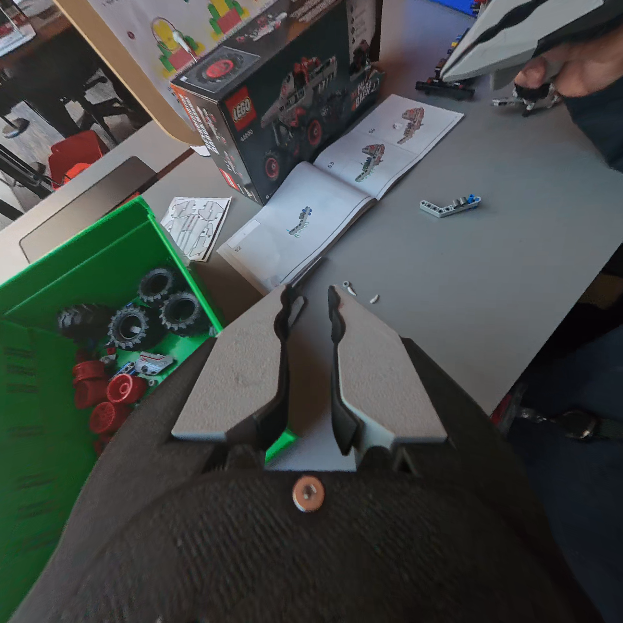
distance from camera to point 111,324? Round it.
12 in
Find the distance between point 353,441 and the camera. Round it.
3 in
Could you work out the distance between point 111,324 and point 387,360? Round it.
13 in
Compare point 417,25 with point 387,360: which one is closer to the camera?
Point 387,360
Point 250,113 closer than point 326,108?
Yes
please estimate depth for point 407,345
Round it.
4 in
How far is point 407,345 from point 250,113? Round it.
13 in
